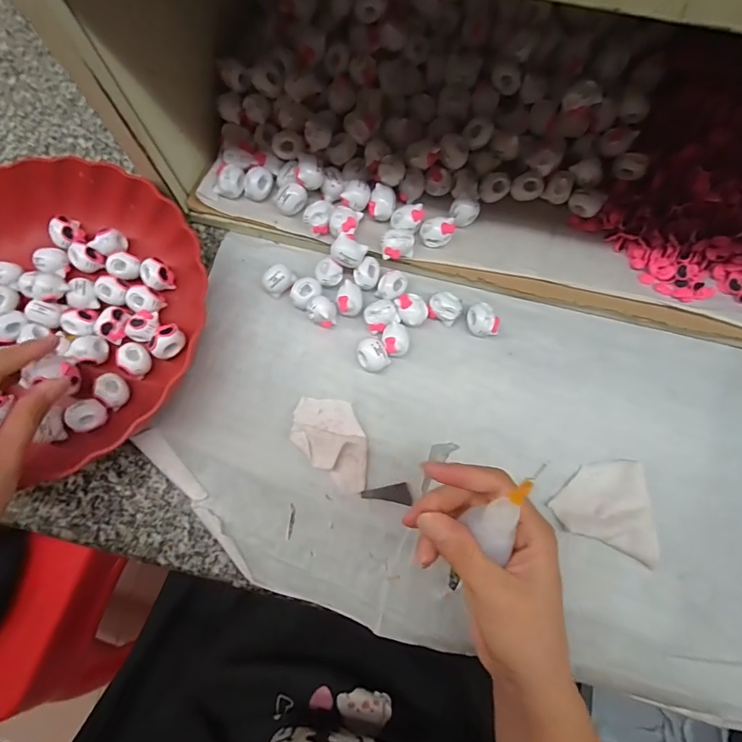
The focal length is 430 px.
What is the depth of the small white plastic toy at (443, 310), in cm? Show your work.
Endpoints: (428, 308), (463, 308)
True size ≈ 2.7 cm
Size in the image = 463 - 428 = 35 px
Depth = focal length * true size / size in the image = 430 * 2.7 / 35 = 33.2 cm
